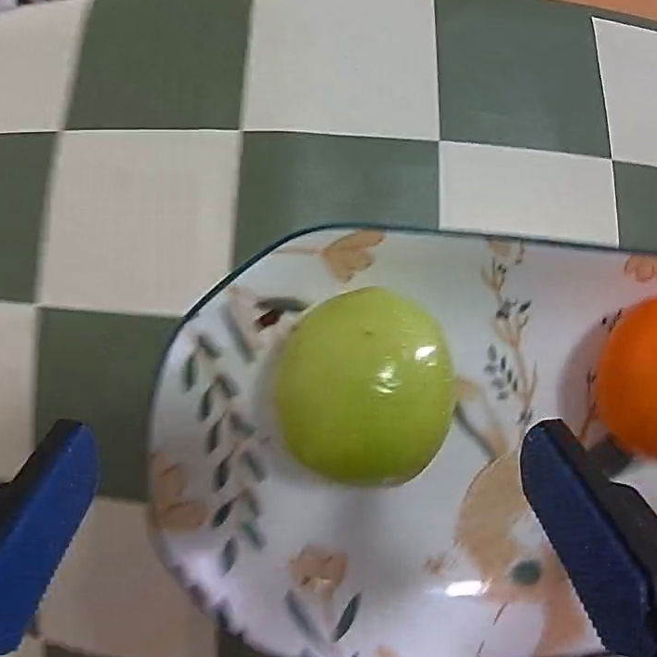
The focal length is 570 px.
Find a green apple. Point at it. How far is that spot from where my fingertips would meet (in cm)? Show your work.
Where the fingertips would meet: at (305, 412), depth ≈ 13.1 cm
Green apple: at (362, 387), depth ≈ 15.5 cm
Forward = object depth - fingertip depth = 15.5 - 13.1 = 2.4 cm
Right of the fingertips ≈ 1.6 cm
Down from the fingertips ≈ -0.1 cm
Distance = sqrt(forward^2 + right^2 + down^2) = sqrt(2.4^2 + 1.6^2 + (-0.1)^2) = 2.9 cm
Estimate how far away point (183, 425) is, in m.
0.19
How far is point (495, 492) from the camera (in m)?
0.20
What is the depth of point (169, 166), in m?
0.23
